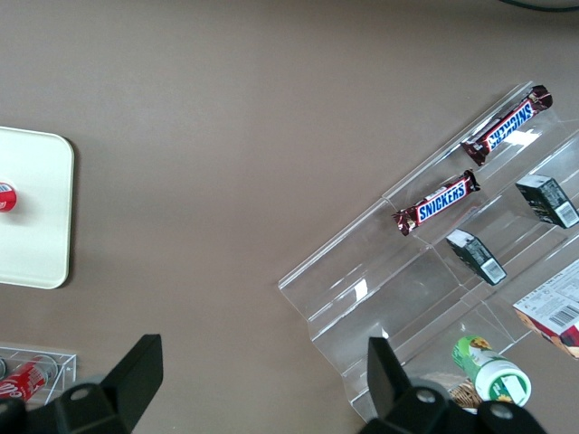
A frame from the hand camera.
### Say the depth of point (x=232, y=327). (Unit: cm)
About 61.7 centimetres

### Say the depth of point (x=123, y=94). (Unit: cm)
About 56.7 centimetres

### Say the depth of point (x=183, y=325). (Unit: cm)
About 61.7 centimetres

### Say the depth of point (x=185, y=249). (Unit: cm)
About 59.9 centimetres

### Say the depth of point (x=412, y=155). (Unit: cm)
About 58.0 centimetres

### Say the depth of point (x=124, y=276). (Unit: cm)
About 60.7 centimetres

